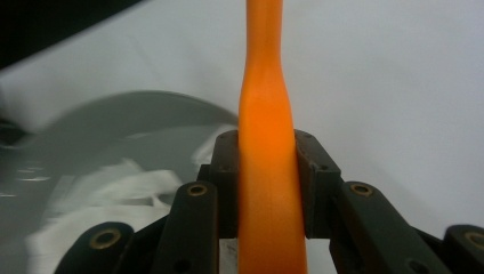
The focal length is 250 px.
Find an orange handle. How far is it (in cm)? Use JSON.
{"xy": [271, 225], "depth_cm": 7.7}
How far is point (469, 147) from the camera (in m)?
0.151
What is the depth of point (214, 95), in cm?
20.7
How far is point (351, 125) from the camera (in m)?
0.172
